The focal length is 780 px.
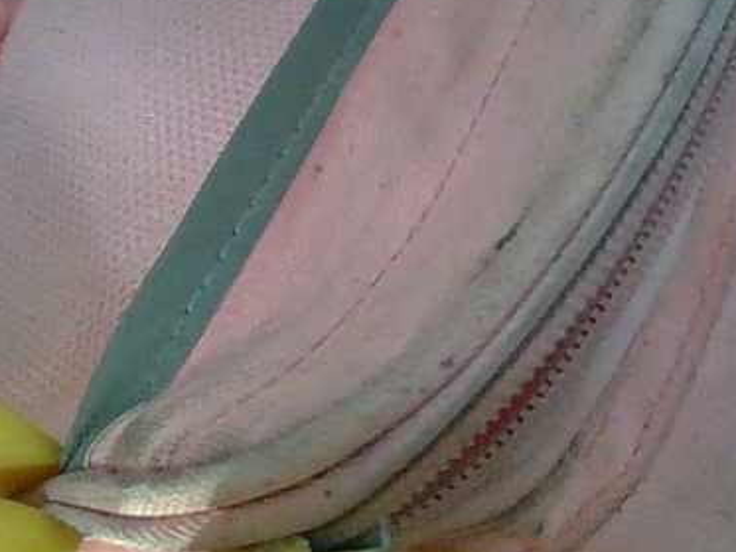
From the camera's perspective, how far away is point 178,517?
0.086m

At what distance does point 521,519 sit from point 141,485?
0.146ft

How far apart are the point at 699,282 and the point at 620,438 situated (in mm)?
21

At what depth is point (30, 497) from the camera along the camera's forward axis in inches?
3.71

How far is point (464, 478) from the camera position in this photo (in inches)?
3.43

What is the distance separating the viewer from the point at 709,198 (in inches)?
3.66

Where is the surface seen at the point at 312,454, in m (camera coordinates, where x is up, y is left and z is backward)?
(-0.019, 0.006, -0.082)

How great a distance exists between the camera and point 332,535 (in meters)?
0.084

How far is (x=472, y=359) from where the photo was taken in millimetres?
84

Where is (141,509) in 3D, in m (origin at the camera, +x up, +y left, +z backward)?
(-0.027, 0.026, -0.087)

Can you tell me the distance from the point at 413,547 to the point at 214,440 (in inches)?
1.01

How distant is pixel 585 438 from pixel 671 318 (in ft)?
0.057

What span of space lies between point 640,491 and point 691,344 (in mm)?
18

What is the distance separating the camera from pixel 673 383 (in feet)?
0.299

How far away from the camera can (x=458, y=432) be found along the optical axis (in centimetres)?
8.5

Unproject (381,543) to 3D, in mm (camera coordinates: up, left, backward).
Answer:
(-29, -1, -84)

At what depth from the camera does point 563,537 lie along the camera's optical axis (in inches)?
3.60

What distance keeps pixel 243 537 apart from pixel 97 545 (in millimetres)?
24
